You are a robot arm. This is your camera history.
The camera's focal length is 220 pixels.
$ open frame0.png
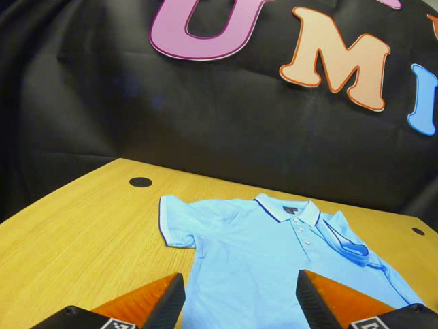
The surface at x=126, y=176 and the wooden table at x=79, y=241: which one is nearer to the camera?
the wooden table at x=79, y=241

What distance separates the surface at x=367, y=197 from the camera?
572 millimeters

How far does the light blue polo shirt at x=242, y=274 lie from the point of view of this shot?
245 millimeters

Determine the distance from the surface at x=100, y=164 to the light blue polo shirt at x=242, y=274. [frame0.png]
544 millimeters

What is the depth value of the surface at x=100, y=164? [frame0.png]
590 millimeters

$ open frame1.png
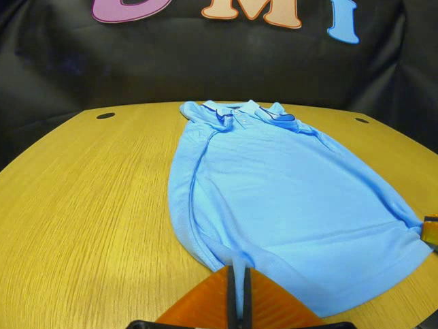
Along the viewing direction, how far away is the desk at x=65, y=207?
209 millimeters

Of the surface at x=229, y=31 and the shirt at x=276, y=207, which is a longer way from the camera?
the surface at x=229, y=31

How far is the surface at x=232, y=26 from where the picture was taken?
560 millimeters

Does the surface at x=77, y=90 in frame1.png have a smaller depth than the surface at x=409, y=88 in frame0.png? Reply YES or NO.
NO

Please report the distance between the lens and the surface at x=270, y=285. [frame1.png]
109 millimeters

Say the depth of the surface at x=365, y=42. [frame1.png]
606 millimeters

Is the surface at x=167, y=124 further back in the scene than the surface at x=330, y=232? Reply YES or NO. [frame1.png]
YES

